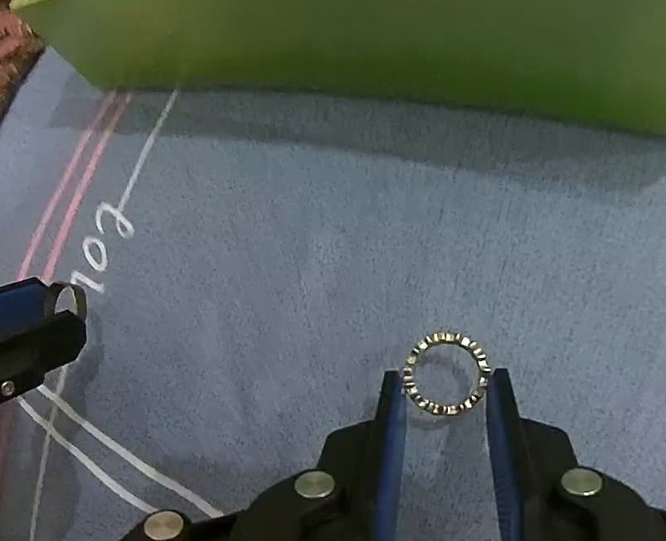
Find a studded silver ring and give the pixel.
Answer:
(446, 378)

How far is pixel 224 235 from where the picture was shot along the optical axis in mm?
184

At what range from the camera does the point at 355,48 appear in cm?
15.3

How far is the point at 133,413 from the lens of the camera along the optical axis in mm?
177

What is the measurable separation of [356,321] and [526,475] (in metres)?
0.084

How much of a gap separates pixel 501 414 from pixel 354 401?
59 mm

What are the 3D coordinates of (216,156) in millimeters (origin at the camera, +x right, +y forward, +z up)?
(-47, 196, 44)

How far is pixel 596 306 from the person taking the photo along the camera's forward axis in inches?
5.29

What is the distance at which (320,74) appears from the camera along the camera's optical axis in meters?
0.174

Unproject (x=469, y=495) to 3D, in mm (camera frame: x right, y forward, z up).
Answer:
(36, 132, -65)

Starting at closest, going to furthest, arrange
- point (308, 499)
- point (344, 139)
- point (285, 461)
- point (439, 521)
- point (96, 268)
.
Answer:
1. point (308, 499)
2. point (439, 521)
3. point (285, 461)
4. point (344, 139)
5. point (96, 268)

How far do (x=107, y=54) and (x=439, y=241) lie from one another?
0.167 meters

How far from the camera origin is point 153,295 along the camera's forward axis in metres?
0.188

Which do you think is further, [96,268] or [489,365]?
[96,268]

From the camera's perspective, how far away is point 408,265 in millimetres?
157

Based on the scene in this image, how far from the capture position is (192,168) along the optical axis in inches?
7.83

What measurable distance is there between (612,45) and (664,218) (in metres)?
0.058

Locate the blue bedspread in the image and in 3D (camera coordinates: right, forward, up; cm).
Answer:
(542, 248), at (6.3, 14.5, 0.6)
